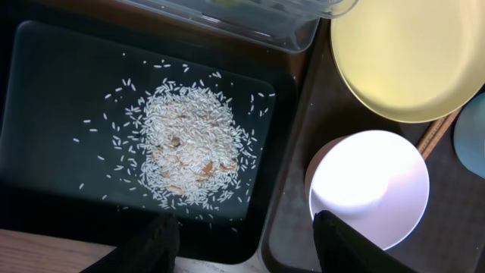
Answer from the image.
How far does the light blue bowl at (468, 137) lie from the point of view of this shot, in inches?
Its depth is about 10.7 in.

Tell me the along-axis distance from the gripper's tips to the white bowl at (367, 178). I need it in inches.
Around 6.1 in to go.

Along the gripper's pointing direction, how far is the fingertip plane from the shallow black tray at (42, 211), in inches?
About 4.3 in, forward only.

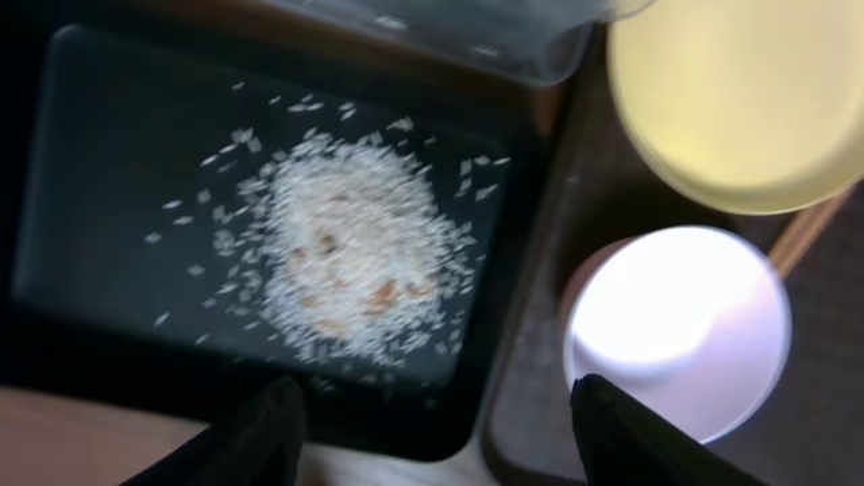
How far does the white bowl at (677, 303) lie from the point of view of this shot, in inches?
Its depth is about 10.5 in.

Tell me the along-axis distance from the gripper's tips to the shallow black tray at (76, 358). I need it in inches.
Around 4.6 in to go.

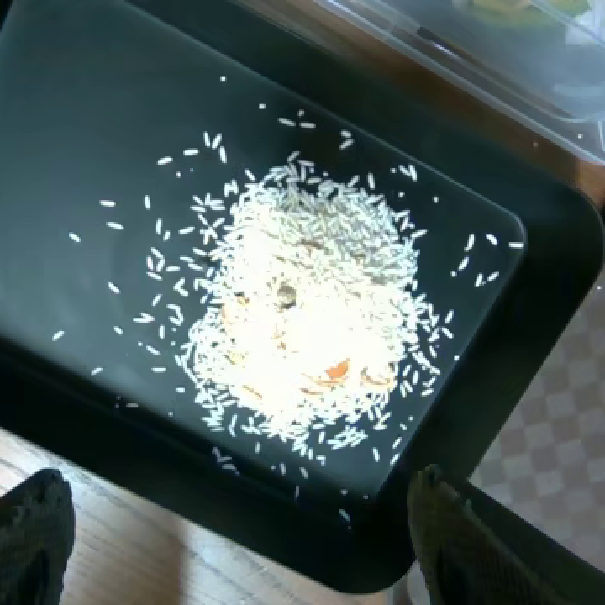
How far does the black tray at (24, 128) lie from the point of view of this shot, in inches?
Its depth is about 9.4 in.

